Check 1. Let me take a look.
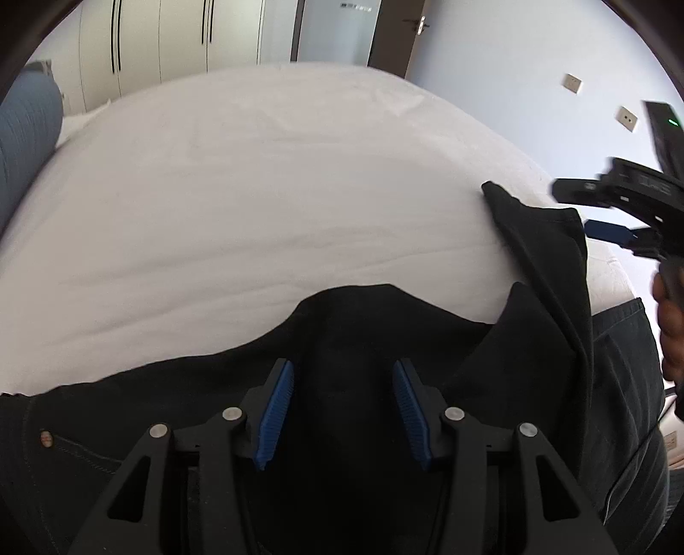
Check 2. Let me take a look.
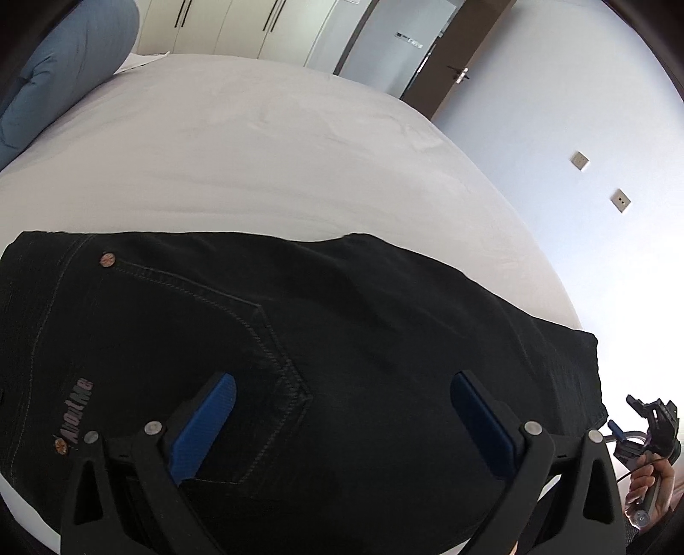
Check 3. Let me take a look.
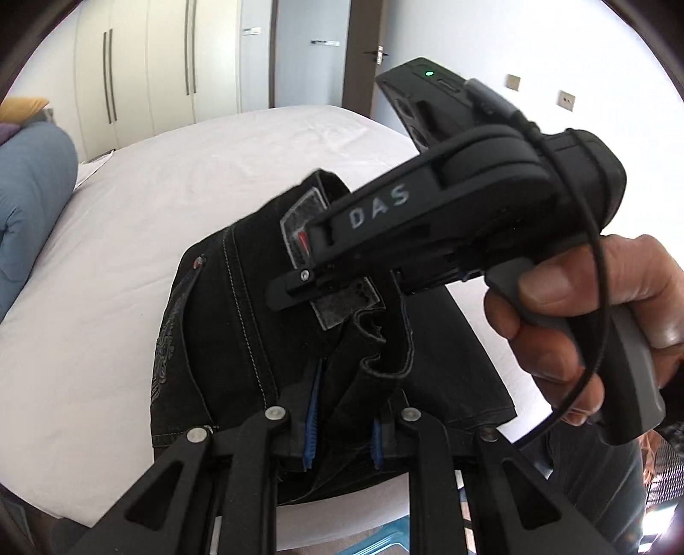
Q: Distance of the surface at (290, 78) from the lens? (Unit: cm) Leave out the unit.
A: 241.1
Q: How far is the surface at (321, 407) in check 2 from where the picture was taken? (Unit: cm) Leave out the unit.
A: 13.9
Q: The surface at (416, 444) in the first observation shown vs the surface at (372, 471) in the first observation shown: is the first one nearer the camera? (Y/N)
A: Y
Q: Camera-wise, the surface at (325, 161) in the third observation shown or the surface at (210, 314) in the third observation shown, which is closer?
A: surface at (210, 314) in the third observation shown
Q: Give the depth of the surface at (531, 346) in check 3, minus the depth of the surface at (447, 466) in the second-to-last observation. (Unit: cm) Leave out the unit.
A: -6.5
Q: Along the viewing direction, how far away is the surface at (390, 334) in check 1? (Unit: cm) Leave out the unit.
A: 14.3
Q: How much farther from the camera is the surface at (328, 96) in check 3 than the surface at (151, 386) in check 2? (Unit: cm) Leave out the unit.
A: 267.2
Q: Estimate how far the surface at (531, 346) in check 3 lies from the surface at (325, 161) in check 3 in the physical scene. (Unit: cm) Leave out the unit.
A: 58.1
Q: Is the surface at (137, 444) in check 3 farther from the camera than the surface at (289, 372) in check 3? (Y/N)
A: Y
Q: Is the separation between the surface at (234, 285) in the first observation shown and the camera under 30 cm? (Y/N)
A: Y
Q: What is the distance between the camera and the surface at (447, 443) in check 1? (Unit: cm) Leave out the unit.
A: 6.8
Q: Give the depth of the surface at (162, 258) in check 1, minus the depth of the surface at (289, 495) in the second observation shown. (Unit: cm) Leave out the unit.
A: 6.2
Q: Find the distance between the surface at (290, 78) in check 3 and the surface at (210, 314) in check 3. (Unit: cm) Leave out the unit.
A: 350.3
